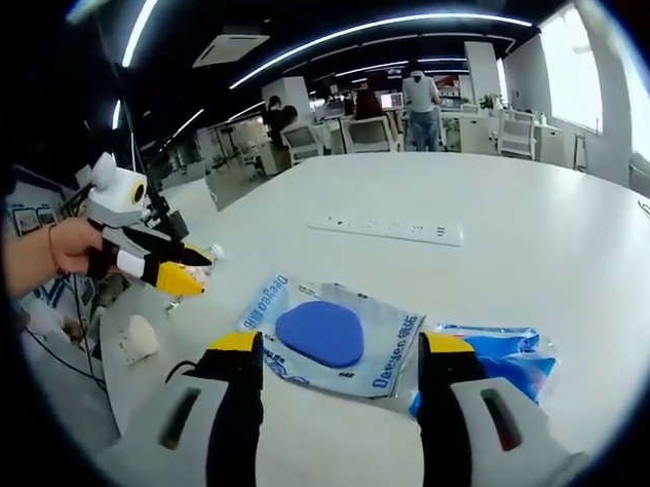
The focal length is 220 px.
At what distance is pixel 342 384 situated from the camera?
17.2cm

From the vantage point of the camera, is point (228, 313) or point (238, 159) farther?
point (238, 159)

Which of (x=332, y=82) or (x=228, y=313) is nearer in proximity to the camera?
(x=228, y=313)

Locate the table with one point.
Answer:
[530,202]

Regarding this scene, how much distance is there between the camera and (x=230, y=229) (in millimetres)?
557

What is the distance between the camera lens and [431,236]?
1.071 feet

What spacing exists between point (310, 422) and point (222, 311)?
219 mm

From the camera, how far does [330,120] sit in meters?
3.256

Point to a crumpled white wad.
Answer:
(140, 336)

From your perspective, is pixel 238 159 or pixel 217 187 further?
pixel 238 159

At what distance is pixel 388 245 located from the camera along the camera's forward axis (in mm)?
341

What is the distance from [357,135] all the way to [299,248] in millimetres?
1895

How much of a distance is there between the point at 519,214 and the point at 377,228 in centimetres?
30.5

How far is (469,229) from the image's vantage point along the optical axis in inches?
12.29

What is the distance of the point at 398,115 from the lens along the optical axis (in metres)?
2.642

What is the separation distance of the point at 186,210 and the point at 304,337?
2.011 m

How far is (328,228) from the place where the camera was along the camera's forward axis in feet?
1.412

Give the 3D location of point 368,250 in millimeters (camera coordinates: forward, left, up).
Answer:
(343, -69, -11)

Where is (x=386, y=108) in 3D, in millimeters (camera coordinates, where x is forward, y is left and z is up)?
(2652, -890, 1990)

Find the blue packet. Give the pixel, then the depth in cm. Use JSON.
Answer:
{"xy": [504, 351], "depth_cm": 13.1}
